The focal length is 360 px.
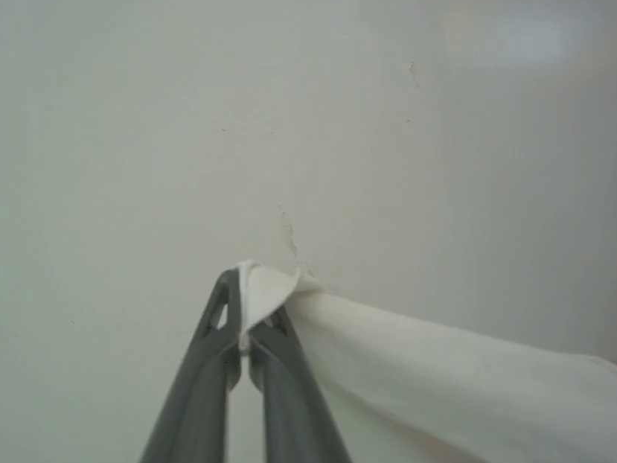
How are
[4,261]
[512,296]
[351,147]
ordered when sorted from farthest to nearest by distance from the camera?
[512,296] > [351,147] > [4,261]

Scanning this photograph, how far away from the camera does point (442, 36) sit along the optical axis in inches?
26.86

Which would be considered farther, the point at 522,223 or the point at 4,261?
the point at 522,223

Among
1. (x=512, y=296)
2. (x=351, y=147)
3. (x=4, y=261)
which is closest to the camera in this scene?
(x=4, y=261)

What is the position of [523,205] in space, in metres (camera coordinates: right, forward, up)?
(0.392, 0.721, 0.046)

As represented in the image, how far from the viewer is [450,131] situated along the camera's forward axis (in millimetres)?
676

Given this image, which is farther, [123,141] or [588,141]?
[588,141]

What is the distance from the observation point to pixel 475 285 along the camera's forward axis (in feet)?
2.235

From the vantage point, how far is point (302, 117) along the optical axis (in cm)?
59.3

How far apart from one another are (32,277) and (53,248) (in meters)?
0.051

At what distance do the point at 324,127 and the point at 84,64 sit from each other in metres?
0.375

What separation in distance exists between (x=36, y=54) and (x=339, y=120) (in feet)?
1.562

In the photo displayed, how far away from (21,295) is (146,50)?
40.3 cm

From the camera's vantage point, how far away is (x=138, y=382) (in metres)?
0.498

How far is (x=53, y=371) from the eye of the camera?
46.4 cm

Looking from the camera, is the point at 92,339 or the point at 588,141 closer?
the point at 92,339

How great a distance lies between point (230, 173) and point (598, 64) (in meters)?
0.791

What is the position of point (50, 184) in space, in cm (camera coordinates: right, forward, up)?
(-37.7, 48.8, 7.1)

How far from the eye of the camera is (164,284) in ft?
1.707

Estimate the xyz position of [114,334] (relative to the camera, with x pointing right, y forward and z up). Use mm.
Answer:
(-286, 495, -152)

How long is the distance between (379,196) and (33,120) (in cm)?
55.0

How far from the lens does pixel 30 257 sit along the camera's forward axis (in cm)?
46.9

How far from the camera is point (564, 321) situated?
2.358 ft
